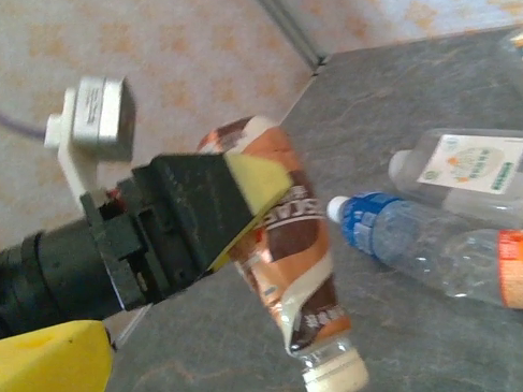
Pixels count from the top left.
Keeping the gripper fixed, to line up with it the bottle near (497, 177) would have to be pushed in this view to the left.
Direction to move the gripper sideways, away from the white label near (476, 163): left.
